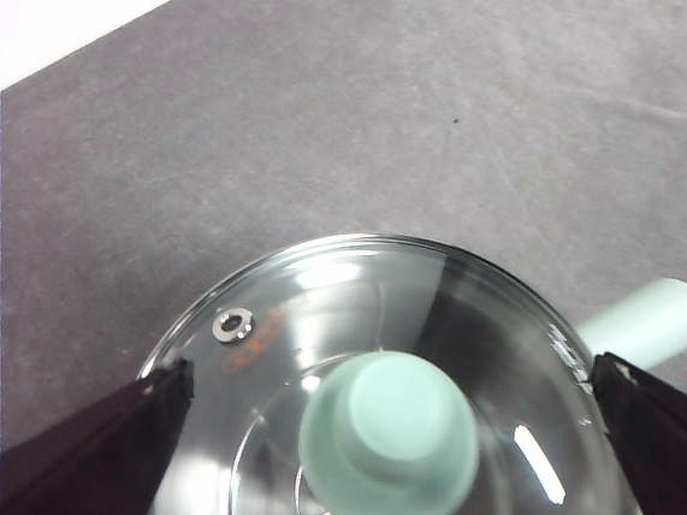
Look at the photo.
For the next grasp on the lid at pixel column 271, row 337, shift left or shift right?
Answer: Looks like left.
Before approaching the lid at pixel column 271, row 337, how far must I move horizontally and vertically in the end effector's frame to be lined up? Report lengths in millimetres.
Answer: The gripper should go 48 millimetres left and 36 millimetres down.
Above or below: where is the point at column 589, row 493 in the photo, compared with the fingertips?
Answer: In the photo, the point at column 589, row 493 is below the fingertips.
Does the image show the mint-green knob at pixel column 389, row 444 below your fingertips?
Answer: Yes.
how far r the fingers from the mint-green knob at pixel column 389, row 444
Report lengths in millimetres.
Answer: I'd put it at 19 millimetres.
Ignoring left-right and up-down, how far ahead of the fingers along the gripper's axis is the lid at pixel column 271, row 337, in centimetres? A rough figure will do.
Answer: Something like 8 centimetres.
